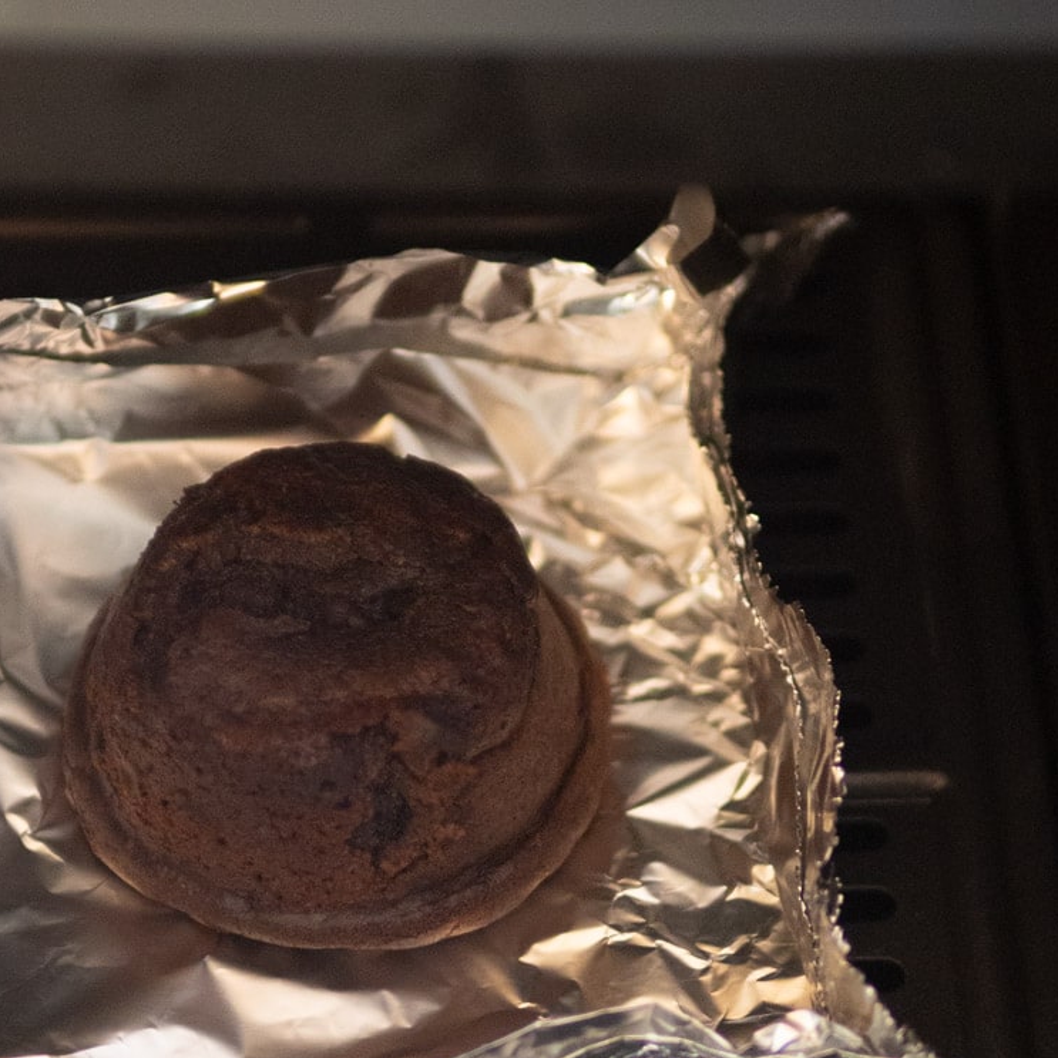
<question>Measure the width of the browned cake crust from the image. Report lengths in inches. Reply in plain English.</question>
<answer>Around 2.9 inches across.</answer>
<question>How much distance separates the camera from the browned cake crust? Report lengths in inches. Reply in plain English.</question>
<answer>That's 12.1 inches.</answer>
